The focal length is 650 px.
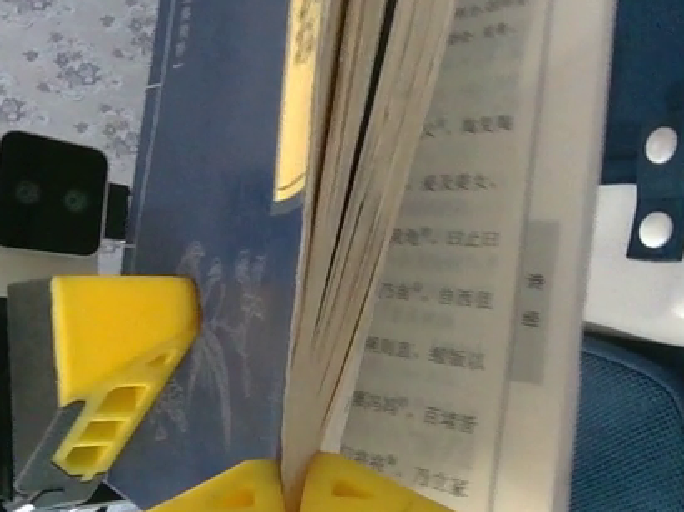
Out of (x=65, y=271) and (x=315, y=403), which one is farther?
(x=65, y=271)

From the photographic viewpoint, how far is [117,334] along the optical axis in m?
0.155

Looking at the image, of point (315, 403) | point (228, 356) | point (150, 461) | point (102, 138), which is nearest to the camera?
point (315, 403)

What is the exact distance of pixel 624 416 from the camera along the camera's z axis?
0.258 m

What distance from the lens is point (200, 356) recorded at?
154 mm

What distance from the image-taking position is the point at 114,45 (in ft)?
2.193

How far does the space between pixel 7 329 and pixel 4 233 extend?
0.114ft

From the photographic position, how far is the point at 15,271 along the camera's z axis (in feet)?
0.693

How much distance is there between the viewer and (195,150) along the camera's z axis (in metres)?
0.166

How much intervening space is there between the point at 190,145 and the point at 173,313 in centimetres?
4.5

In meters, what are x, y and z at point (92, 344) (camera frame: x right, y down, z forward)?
(-0.061, 0.022, 0.153)

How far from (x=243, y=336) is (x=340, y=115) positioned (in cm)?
6.6

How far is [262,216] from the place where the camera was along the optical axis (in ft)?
0.457

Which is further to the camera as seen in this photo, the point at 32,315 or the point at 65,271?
the point at 65,271

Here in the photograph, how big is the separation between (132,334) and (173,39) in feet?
0.288

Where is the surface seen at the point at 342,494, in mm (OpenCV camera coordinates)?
(0, 29, 81)

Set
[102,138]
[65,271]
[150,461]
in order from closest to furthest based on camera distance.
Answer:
1. [150,461]
2. [65,271]
3. [102,138]

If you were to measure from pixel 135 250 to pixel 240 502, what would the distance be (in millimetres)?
126

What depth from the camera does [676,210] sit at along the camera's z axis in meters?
0.257

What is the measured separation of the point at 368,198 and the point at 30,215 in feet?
0.531

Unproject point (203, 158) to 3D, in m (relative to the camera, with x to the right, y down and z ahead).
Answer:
(-0.035, -0.025, 0.163)

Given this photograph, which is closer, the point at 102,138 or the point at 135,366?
the point at 135,366

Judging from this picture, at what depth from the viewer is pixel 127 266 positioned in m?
0.194
